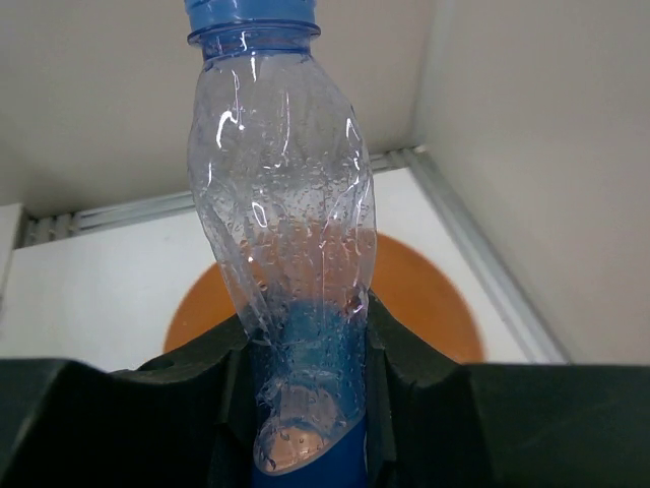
**Point (610, 306) or point (239, 50): which one is nearer the camera?**
point (239, 50)

**Tell me the distance from the viewpoint to point (150, 119). Use metres.**
0.642 meters

**camera distance: point (170, 188) less than point (168, 111)?**
no

**What is the Euclidean distance between point (610, 306) and point (239, 50), in metres?**
0.500 meters

**Find the depth of point (419, 102). Use metres.**
0.768 meters

